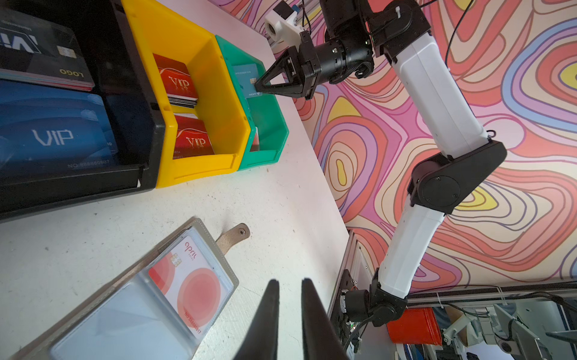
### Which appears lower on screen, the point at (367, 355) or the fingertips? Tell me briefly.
The point at (367, 355) is lower in the photo.

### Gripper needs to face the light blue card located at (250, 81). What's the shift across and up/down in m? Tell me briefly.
That's 0.066m to the left and 0.069m up.

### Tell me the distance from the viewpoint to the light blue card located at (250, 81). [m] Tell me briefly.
About 0.355m.

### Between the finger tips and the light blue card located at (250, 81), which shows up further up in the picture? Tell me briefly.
The light blue card located at (250, 81) is further up in the picture.

